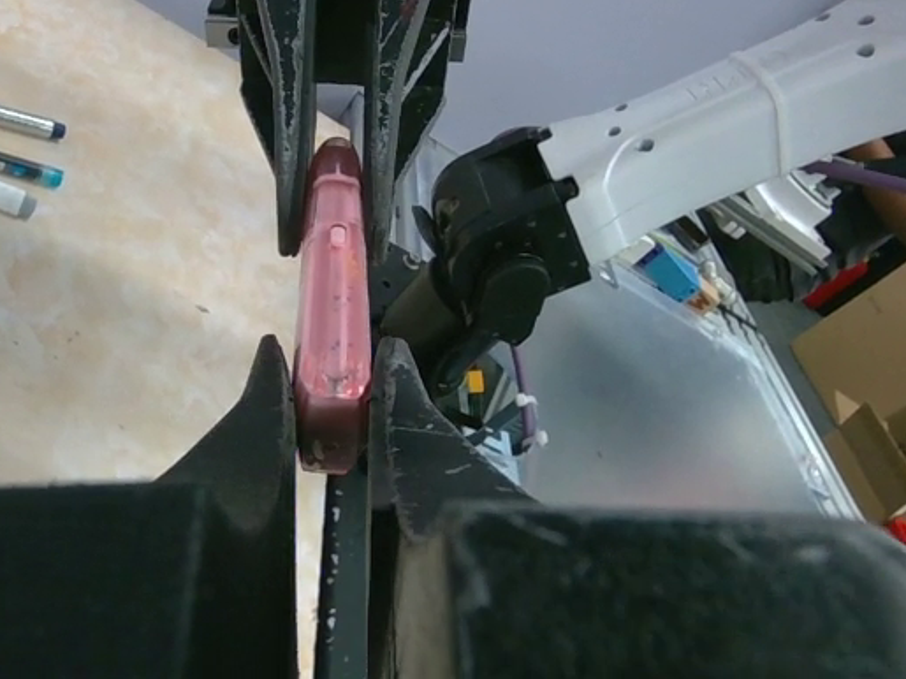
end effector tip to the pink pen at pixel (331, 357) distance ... 2.8 cm
